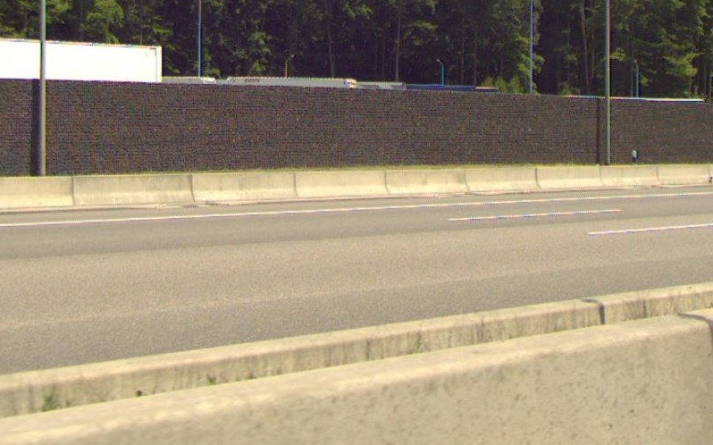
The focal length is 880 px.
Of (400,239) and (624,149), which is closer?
(400,239)

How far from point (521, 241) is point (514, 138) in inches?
942

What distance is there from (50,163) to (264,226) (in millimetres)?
5120

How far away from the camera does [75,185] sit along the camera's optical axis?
41.8ft

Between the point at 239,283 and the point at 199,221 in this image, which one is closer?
the point at 239,283

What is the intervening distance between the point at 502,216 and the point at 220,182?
9.37m

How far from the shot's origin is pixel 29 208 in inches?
485

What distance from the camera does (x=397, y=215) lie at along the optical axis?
19416mm

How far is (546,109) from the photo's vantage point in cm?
3915

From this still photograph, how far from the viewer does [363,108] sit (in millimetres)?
33153

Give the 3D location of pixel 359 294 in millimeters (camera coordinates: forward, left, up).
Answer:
(9699, -13, -729)

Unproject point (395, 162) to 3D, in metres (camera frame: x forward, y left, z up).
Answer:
(33.32, -1.41, 2.20)

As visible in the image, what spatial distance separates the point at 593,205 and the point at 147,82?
13.9 m

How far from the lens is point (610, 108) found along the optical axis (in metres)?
41.8

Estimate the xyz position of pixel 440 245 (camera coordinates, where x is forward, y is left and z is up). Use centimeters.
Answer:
(1421, -129, -32)

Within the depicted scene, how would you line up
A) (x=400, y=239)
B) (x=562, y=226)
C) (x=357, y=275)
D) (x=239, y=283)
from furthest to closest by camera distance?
(x=562, y=226) > (x=400, y=239) > (x=357, y=275) > (x=239, y=283)

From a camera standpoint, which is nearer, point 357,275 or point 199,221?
point 357,275

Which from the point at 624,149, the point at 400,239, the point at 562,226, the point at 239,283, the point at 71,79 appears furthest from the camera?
the point at 624,149

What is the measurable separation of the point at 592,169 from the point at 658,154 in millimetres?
10307

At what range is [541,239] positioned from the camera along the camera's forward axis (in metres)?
15.0

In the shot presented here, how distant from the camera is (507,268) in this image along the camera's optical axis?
38.4ft

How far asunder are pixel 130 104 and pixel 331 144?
8134 millimetres

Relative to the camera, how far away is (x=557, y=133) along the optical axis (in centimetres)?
3976
